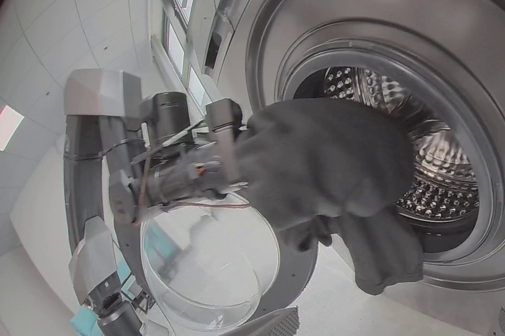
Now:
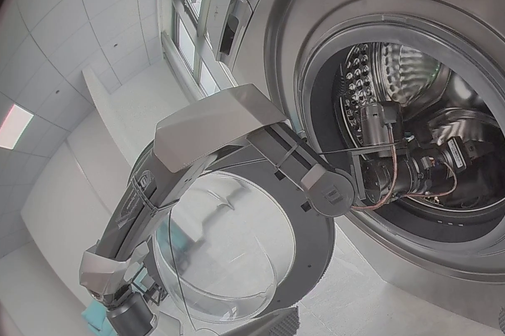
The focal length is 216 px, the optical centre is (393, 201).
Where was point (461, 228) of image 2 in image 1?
[439, 238]
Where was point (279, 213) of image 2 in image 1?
[262, 223]
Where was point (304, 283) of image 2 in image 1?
[289, 292]
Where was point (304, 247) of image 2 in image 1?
[288, 256]
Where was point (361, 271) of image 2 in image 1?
[348, 279]
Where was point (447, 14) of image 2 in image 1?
[409, 41]
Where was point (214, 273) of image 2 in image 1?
[201, 282]
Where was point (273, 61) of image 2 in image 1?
[255, 78]
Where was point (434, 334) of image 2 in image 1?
out of view
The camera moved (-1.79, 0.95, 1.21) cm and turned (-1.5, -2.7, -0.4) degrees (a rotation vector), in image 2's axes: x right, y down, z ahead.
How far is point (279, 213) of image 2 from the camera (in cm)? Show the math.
Match in image 1: (262, 223)
Lens distortion: too large to triangulate
Depth by eye: about 36.7 cm
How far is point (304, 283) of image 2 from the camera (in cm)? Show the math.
Match in image 1: (289, 292)
Lens distortion: too large to triangulate
Depth by eye: about 44.1 cm
